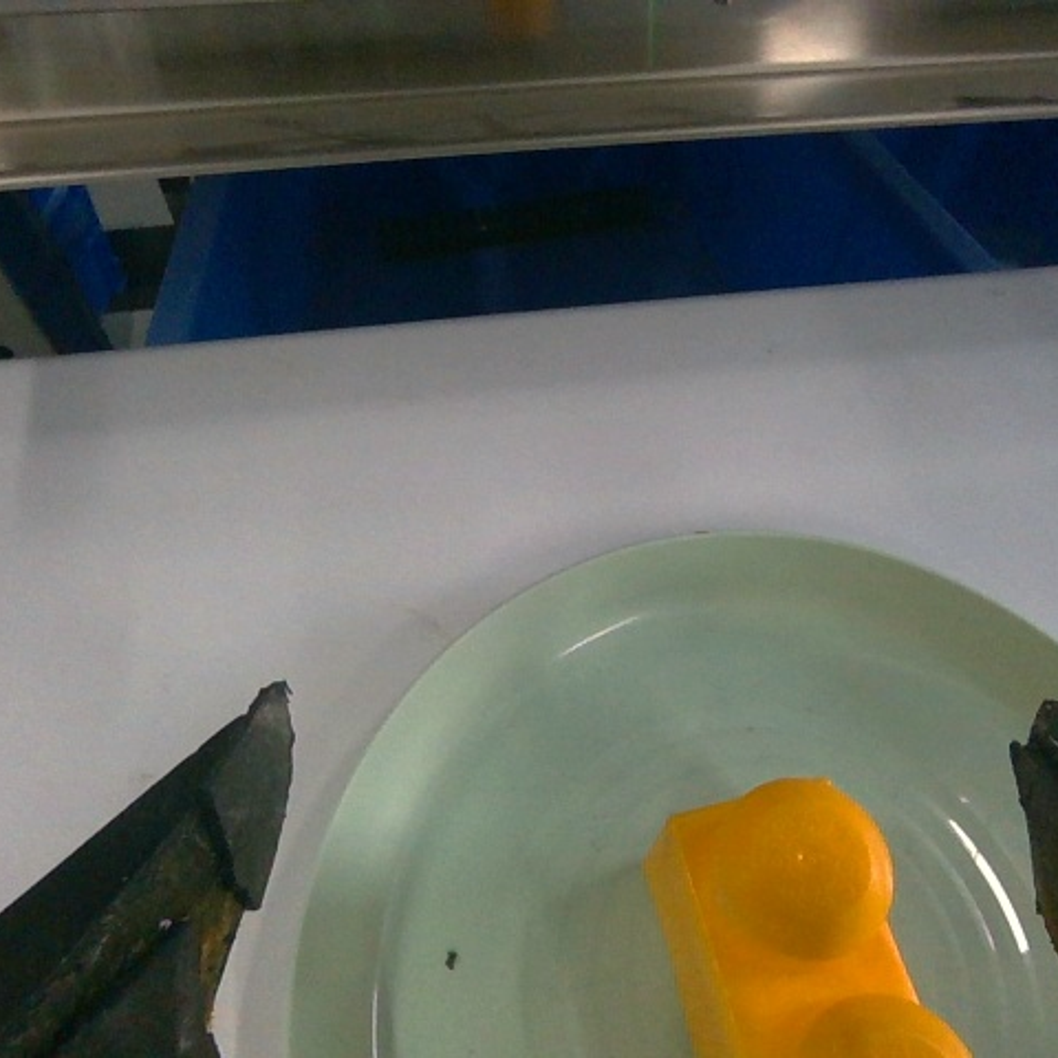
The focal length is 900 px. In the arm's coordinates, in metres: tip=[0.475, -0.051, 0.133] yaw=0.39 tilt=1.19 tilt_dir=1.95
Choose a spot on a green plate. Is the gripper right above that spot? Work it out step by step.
Green plate: at (508, 772)
Going straight down, the gripper lands at: (615, 952)
Offset right in the picture ≈ -0.022 m
Offset up in the picture ≈ 0.035 m
Picture right, in the arm's axes = (cos(yaw), sin(yaw)) = (cos(0.39), sin(0.39)) = (0.925, 0.380)
Picture up, in the arm's axes = (-sin(yaw), cos(yaw)) = (-0.380, 0.925)
Move = offset right · picture right + offset up · picture up = -0.022 · (0.925, 0.380) + 0.035 · (-0.380, 0.925) = (-0.034, 0.024) m
Target = tip + move = (0.475, -0.051) + (-0.034, 0.024) = (0.441, -0.027) m
Length of the move = √((-0.034)² + 0.024²) = 0.042 m
Lined up (within 0.02 m)? 0.042 ≥ 0.02, so no
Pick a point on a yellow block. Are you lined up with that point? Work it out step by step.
Yellow block: at (796, 913)
Going straight down, the gripper lands at: (615, 952)
Offset right in the picture ≈ 0.023 m
Offset up in the picture ≈ -0.007 m, after correcting for the viewing angle (in raw pixels, the point is above the landing spot)
Picture right, in the arm's axes = (cos(yaw), sin(yaw)) = (cos(0.39), sin(0.39)) = (0.925, 0.380)
Picture up, in the arm's axes = (-sin(yaw), cos(yaw)) = (-0.380, 0.925)
Move = offset right · picture right + offset up · picture up = 0.023 · (0.925, 0.380) + (-0.007) · (-0.380, 0.925) = (0.024, 0.002) m
Target = tip + move = (0.475, -0.051) + (0.024, 0.002) = (0.499, -0.049) m
Length of the move = √(0.024² + 0.002²) = 0.024 m
Lined up (within 0.02 m)? 0.024 ≥ 0.02, so no
